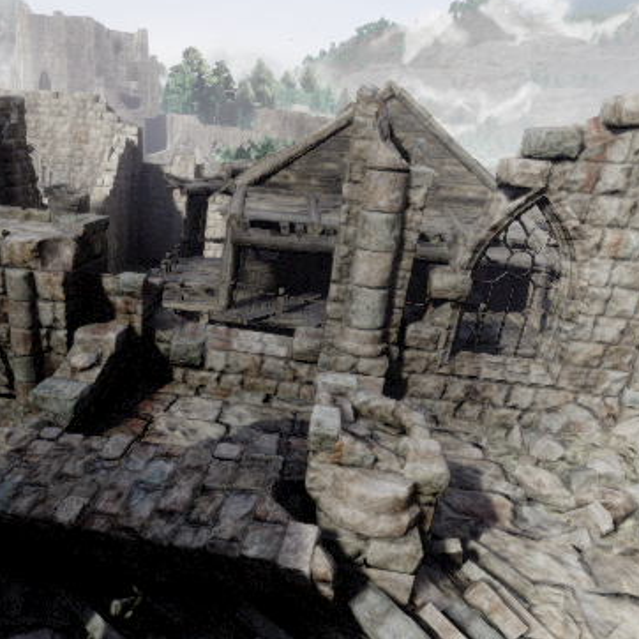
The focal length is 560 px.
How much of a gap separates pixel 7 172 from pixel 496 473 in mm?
16925

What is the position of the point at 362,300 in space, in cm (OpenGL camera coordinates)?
(68, 27, -986)

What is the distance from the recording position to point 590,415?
10511 millimetres

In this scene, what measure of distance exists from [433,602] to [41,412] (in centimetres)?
617

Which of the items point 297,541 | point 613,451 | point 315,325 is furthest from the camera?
point 315,325

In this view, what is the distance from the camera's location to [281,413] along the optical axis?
10216mm

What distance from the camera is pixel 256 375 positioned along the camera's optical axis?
10.9 metres

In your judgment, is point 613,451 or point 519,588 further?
point 613,451

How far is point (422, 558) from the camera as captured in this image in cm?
575

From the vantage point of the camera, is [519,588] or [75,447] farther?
[519,588]

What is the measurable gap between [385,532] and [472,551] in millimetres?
2543

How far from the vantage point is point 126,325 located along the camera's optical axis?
10.2 metres

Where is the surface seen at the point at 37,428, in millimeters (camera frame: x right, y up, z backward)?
(-4105, -1577, -7624)

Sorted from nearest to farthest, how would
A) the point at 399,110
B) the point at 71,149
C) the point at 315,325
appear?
the point at 315,325 < the point at 399,110 < the point at 71,149

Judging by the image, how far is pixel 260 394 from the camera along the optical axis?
10.9m

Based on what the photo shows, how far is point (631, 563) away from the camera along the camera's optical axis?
7.54 meters

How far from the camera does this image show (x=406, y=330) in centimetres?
1057

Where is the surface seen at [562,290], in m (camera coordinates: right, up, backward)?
(4.12, 0.43, -10.68)

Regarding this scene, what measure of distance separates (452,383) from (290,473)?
4.17m

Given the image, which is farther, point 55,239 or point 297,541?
point 55,239

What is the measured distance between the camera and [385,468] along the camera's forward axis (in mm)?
5512

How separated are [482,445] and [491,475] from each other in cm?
98

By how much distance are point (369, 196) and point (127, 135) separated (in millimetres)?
26556
